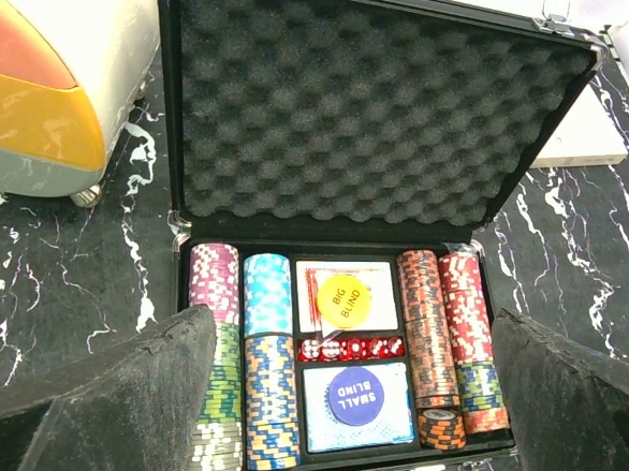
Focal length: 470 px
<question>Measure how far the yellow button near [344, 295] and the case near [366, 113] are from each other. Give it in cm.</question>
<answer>roughly 15.6 cm</answer>
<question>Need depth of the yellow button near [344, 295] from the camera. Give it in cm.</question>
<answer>roughly 41.0 cm</answer>
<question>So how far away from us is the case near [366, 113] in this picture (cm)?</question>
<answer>roughly 34.3 cm</answer>
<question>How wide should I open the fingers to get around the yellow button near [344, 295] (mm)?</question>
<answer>roughly 47 mm</answer>
